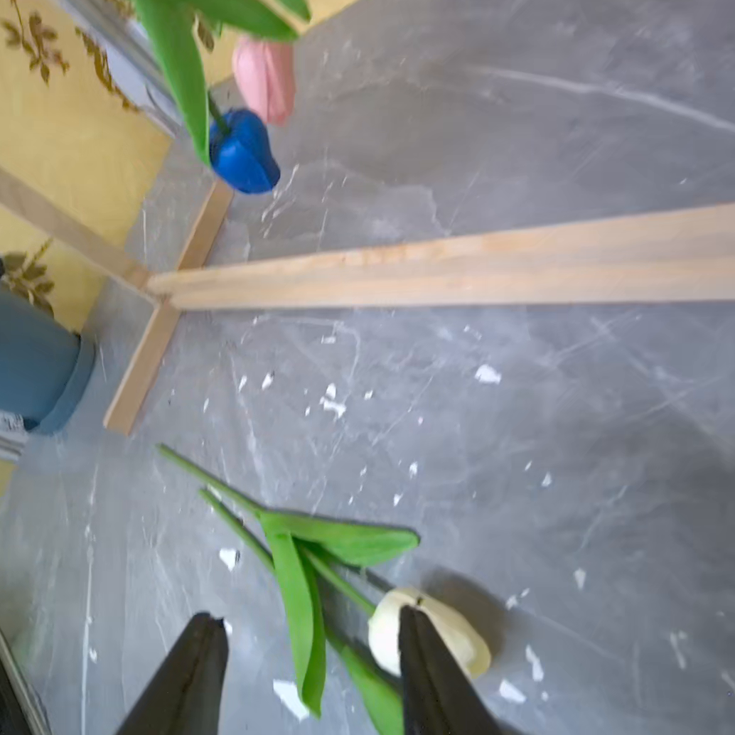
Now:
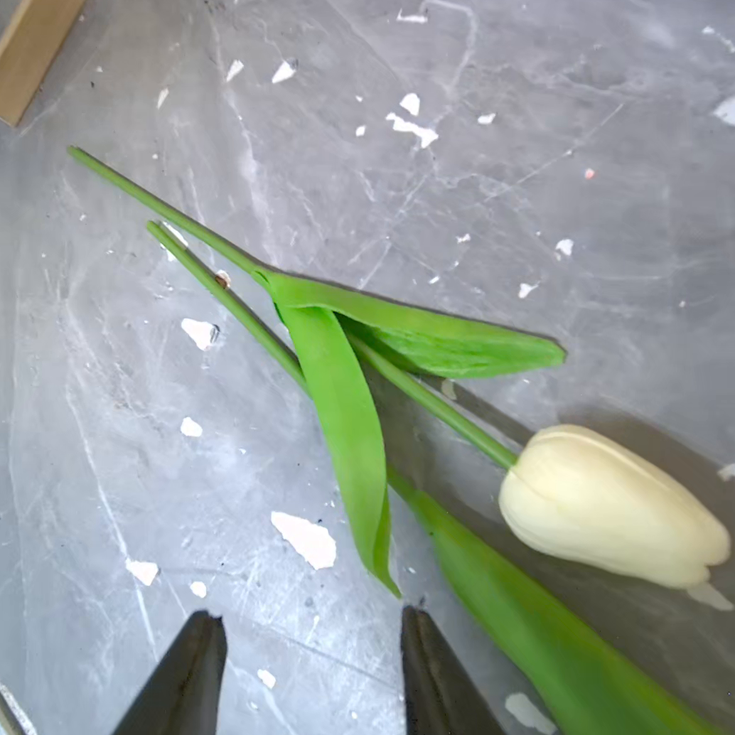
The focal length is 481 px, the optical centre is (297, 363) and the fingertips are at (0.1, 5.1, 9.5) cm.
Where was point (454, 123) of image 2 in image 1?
[353, 400]
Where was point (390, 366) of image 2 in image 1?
[322, 565]
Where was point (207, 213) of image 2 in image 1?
[231, 476]
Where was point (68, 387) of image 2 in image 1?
[156, 611]
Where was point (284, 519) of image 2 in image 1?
[280, 685]
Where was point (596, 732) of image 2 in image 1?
out of view
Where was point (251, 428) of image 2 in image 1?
[260, 621]
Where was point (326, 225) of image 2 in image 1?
[293, 474]
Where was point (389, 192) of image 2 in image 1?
[324, 447]
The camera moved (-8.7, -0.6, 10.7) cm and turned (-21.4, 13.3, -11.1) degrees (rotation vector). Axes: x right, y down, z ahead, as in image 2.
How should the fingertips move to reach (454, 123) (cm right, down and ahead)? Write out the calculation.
Match in image 1: (353, 400)
Lens distortion: small
With the camera's turn undone = (353, 400) rotated by (21.4, -13.3, 11.1) degrees = (250, 216)
Disparity in x = 250 - 454 = -204 px
Pixels from centre = 250 - 297 = -47 px
Depth = (focal length * move right - pixels from centre * move ahead) / disparity = (481 * (-8.7) - (-47) * 10.7) / (-204) = (-4184.7 - (-502.9)) / (-204) = -3681.8 / (-204) = 18.0 cm
Right of the camera ≈ 5.9 cm
Down from the camera ≈ -8.4 cm
Offset = (right, down, depth) - fingertips = (5.9, -8.4, 18.0) - (0.1, 5.1, 9.5) = (5.8, -13.5, 8.5) cm
Is that point where the fingertips would close? no
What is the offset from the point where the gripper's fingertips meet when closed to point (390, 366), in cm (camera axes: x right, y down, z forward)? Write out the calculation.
Match in image 1: (322, 565)
Lens distortion: small
With the camera's turn undone = (322, 565) rotated by (21.4, -13.3, 11.1) degrees = (191, 367)
Disparity in x = 191 - 390 = -199 px
Pixels from centre = 191 - 297 = -106 px
Depth = (focal length * move right - pixels from centre * move ahead) / disparity = (481 * (-8.7) - (-106) * 10.7) / (-199) = (-4184.7 - (-1134.2)) / (-199) = -3050.5 / (-199) = 15.3 cm
Right of the camera = (x - centre x) * depth / focal length = (390 - 297) * 15.3 / 481 = 3.0 cm
Down from the camera = (y - centre y) * depth / focal length = (366 - 363) * 15.3 / 481 = 0.1 cm
Offset = (right, down, depth) - fingertips = (3.0, 0.1, 15.3) - (0.1, 5.1, 9.5) = (2.9, -5.0, 5.8) cm
Is that point where the fingertips would close? no
